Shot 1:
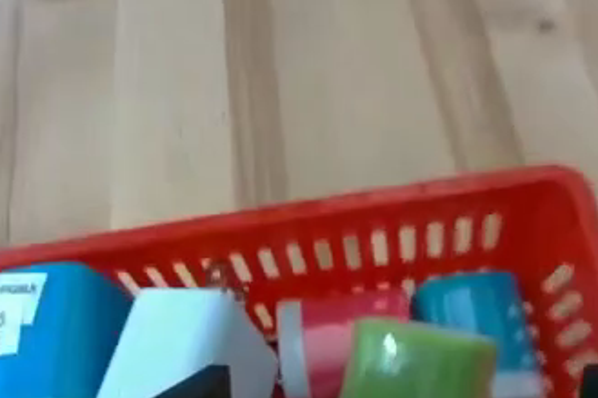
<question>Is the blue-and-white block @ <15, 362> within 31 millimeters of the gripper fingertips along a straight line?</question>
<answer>no</answer>
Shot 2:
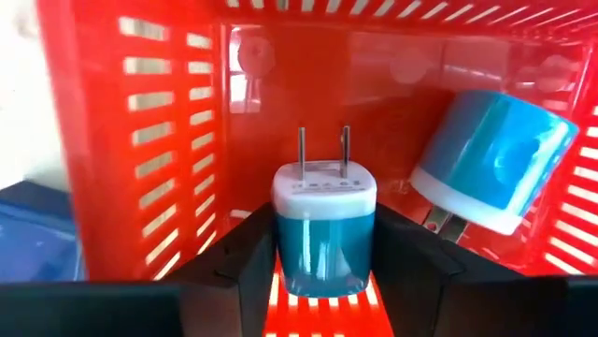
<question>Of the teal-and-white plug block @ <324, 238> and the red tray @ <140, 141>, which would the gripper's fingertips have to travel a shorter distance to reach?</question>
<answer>the teal-and-white plug block</answer>
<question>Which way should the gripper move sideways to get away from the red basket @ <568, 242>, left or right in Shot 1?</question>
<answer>left</answer>
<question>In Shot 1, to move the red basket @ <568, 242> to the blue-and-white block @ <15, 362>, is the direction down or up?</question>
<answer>down</answer>
